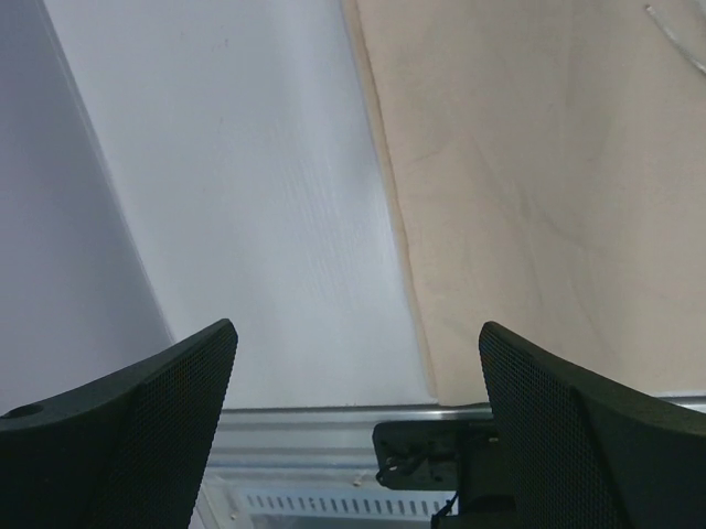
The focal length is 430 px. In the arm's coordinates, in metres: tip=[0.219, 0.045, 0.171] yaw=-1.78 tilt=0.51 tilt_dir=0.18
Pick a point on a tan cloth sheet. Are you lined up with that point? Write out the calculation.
Tan cloth sheet: at (543, 123)
Going straight down, the gripper lands at: (407, 212)
Error right in the picture ≈ 0.078 m
Error up in the picture ≈ 0.057 m
Picture right, in the arm's axes = (cos(yaw), sin(yaw)) = (cos(-1.78), sin(-1.78)) = (-0.208, -0.978)
Picture up, in the arm's axes = (-sin(yaw), cos(yaw)) = (0.978, -0.208)
Move = error right × picture right + error up × picture up = 0.078 × (-0.208, -0.978) + 0.057 × (0.978, -0.208) = (0.040, -0.088) m
Goal = tip + move = (0.219, 0.045) + (0.040, -0.088) = (0.259, -0.043) m
Length of the move = √(0.040² + (-0.088)²) = 0.097 m
Lined up (within 0.02 m)? 0.097 ≥ 0.02, so no
